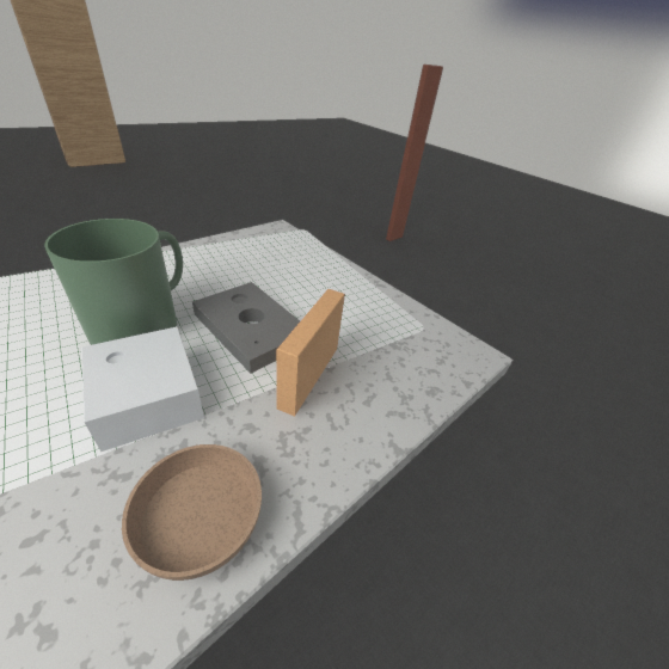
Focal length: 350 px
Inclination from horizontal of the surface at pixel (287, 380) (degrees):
90°
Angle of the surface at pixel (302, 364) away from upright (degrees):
0°
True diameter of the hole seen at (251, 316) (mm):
32 mm
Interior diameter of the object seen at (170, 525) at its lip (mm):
90 mm
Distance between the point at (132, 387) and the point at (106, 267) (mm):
116 mm
